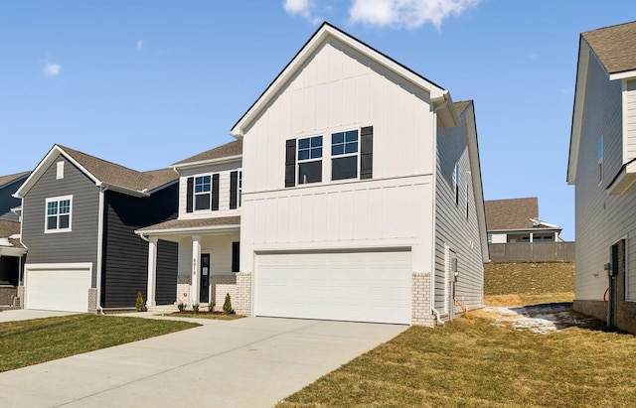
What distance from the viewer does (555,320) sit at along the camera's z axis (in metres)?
16.9

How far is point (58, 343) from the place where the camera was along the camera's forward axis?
1246 cm

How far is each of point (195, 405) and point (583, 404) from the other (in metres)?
5.33

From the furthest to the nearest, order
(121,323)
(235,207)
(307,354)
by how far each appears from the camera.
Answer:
1. (235,207)
2. (121,323)
3. (307,354)

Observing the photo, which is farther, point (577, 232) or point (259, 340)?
point (577, 232)

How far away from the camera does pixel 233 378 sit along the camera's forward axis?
8.36m

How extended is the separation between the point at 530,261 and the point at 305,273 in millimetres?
24972

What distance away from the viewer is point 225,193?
21.4 meters

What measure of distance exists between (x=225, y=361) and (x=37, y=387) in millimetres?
3135

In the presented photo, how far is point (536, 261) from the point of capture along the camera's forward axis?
117ft

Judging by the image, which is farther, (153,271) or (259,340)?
(153,271)

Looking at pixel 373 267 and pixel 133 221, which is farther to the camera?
pixel 133 221

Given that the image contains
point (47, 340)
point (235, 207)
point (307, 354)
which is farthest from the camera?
point (235, 207)

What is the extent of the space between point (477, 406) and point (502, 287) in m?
29.1

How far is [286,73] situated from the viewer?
55.6ft

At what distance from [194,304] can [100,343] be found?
7.05m

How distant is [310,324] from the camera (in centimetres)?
1459

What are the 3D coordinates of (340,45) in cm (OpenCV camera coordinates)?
(72, -512, 1636)

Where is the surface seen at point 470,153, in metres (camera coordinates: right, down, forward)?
(7.05, -2.34, 23.47)

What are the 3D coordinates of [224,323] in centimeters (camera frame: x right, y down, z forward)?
(-281, 357, 1523)

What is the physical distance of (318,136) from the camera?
16.3 meters

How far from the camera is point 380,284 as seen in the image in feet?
48.3

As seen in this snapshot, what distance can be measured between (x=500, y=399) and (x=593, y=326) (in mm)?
9147
